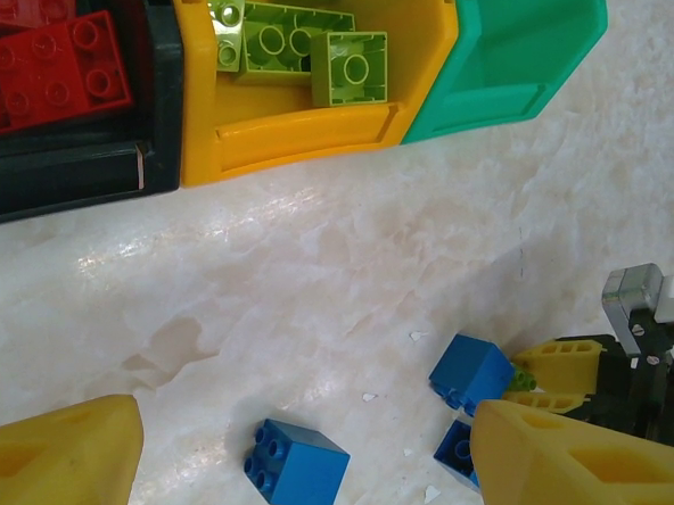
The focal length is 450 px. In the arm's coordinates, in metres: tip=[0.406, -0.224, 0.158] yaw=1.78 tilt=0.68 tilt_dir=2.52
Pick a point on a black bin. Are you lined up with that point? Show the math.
Black bin: pixel (49, 180)
Spot straight below the gripper: (155, 324)
Error right in the image ≈ -0.045 m
Error up in the image ≈ 0.061 m
Image right, in the arm's axes = (cos(yaw), sin(yaw)) = (cos(1.78), sin(1.78)) = (-0.208, 0.978)
Image up, in the arm's axes = (-sin(yaw), cos(yaw)) = (-0.978, -0.208)
Move = error right × image right + error up × image up = -0.045 × (-0.208, 0.978) + 0.061 × (-0.978, -0.208) = (-0.050, -0.057) m
Target = tip + move = (0.406, -0.224) + (-0.050, -0.057) = (0.356, -0.281) m
Distance to move = √((-0.050)² + (-0.057)²) = 0.076 m
Lined up (within 0.02 m)? 0.076 ≥ 0.02, so no
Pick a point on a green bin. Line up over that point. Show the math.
Green bin: pixel (516, 50)
Spot straight below the gripper: (155, 324)
Error right in the image ≈ 0.215 m
Error up in the image ≈ 0.166 m
Image right, in the arm's axes = (cos(yaw), sin(yaw)) = (cos(1.78), sin(1.78)) = (-0.208, 0.978)
Image up, in the arm's axes = (-sin(yaw), cos(yaw)) = (-0.978, -0.208)
Move = error right × image right + error up × image up = 0.215 × (-0.208, 0.978) + 0.166 × (-0.978, -0.208) = (-0.207, 0.176) m
Target = tip + move = (0.406, -0.224) + (-0.207, 0.176) = (0.199, -0.048) m
Distance to move = √((-0.207)² + 0.176²) = 0.272 m
Lined up to begin with (within 0.02 m)? 0.272 ≥ 0.02, so no
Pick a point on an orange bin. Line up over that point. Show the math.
Orange bin: pixel (288, 123)
Spot straight below the gripper: (155, 324)
Error right in the image ≈ 0.044 m
Error up in the image ≈ 0.091 m
Image right, in the arm's axes = (cos(yaw), sin(yaw)) = (cos(1.78), sin(1.78)) = (-0.208, 0.978)
Image up, in the arm's axes = (-sin(yaw), cos(yaw)) = (-0.978, -0.208)
Move = error right × image right + error up × image up = 0.044 × (-0.208, 0.978) + 0.091 × (-0.978, -0.208) = (-0.098, 0.024) m
Target = tip + move = (0.406, -0.224) + (-0.098, 0.024) = (0.308, -0.200) m
Distance to move = √((-0.098)² + 0.024²) = 0.101 m
Lined up to begin with (within 0.02 m)? 0.101 ≥ 0.02, so no
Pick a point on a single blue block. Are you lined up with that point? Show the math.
Single blue block: pixel (294, 468)
Spot straight below the gripper: (155, 324)
Error right in the image ≈ 0.060 m
Error up in the image ≈ -0.071 m
Image right, in the arm's axes = (cos(yaw), sin(yaw)) = (cos(1.78), sin(1.78)) = (-0.208, 0.978)
Image up, in the arm's axes = (-sin(yaw), cos(yaw)) = (-0.978, -0.208)
Move = error right × image right + error up × image up = 0.060 × (-0.208, 0.978) + (-0.071) × (-0.978, -0.208) = (0.057, 0.073) m
Target = tip + move = (0.406, -0.224) + (0.057, 0.073) = (0.463, -0.151) m
Distance to move = √(0.057² + 0.073²) = 0.093 m
Lined up (within 0.02 m)? 0.093 ≥ 0.02, so no
